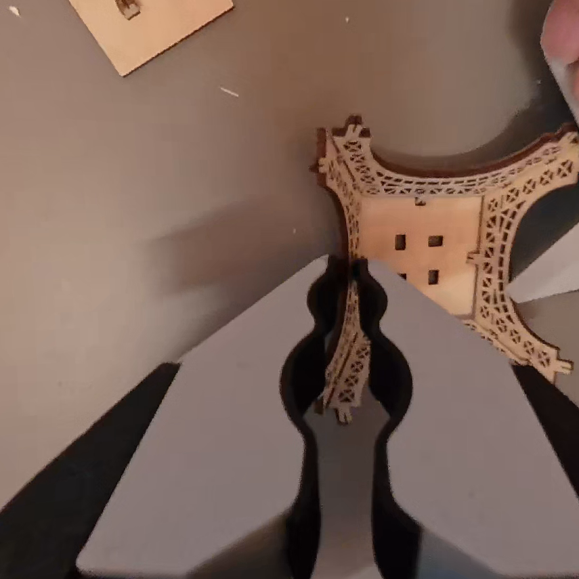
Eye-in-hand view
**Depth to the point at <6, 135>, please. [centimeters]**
It's 14.1 centimeters away.

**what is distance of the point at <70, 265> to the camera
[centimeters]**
Somewhere near 15.0 centimeters.

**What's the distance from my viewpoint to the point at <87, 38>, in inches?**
That's 5.4 inches.

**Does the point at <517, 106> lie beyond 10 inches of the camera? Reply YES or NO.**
NO

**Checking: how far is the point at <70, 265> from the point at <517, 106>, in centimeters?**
About 13.1 centimeters, straight-line.

